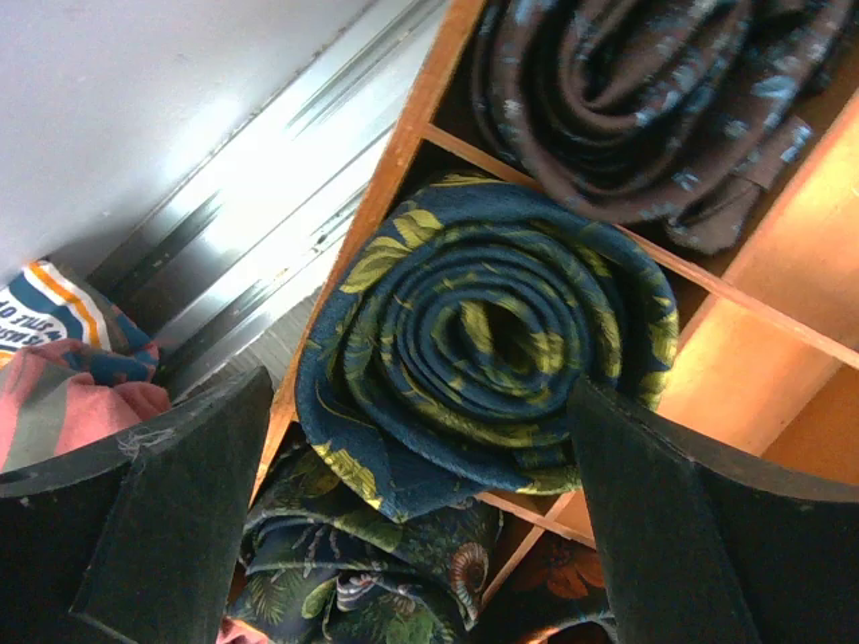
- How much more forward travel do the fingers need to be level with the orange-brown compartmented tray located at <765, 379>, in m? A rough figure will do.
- Roughly 0.02 metres ahead of the tips.
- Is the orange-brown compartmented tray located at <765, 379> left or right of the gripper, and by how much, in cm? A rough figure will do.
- Roughly 12 centimetres right.
